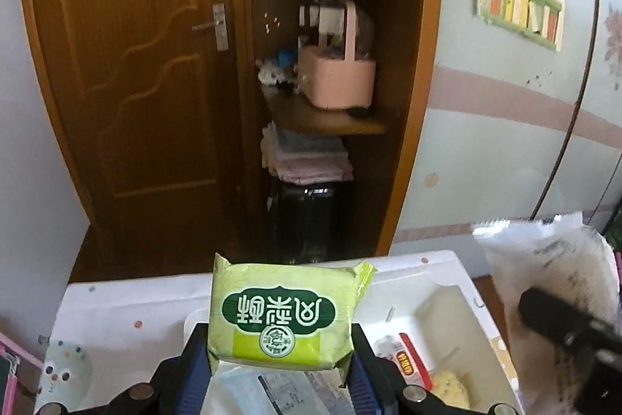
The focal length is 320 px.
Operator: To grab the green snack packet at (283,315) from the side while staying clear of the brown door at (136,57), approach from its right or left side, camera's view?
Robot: Right.
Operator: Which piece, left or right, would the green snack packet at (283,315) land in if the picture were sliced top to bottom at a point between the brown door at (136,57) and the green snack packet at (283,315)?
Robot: Right.
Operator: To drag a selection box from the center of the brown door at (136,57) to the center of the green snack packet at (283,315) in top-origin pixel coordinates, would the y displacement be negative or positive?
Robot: Positive.
